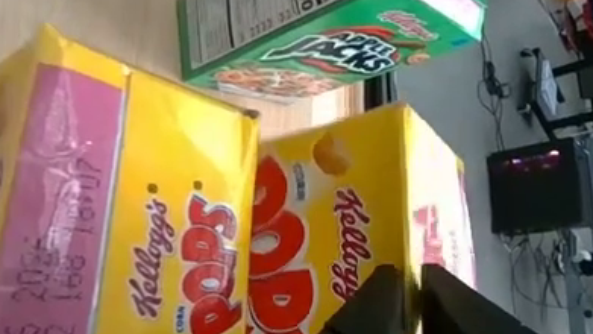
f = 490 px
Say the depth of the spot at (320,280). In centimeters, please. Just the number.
11.6
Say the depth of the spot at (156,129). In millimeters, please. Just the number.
89
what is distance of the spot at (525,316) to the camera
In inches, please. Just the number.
107.5
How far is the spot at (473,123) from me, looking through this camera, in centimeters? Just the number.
270.3
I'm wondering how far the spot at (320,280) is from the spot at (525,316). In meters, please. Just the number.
3.072
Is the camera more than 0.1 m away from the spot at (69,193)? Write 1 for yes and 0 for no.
0
